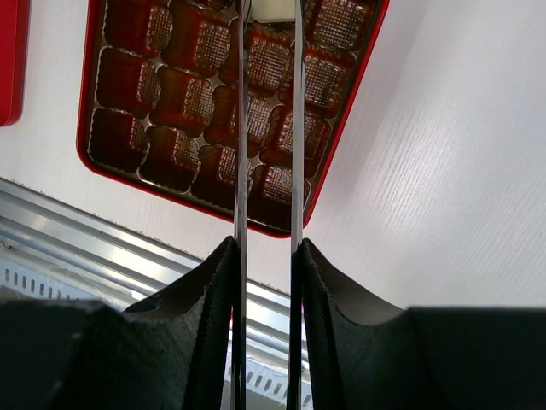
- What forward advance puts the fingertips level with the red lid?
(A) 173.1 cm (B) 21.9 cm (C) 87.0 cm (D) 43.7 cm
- B
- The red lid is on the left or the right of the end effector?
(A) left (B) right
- A
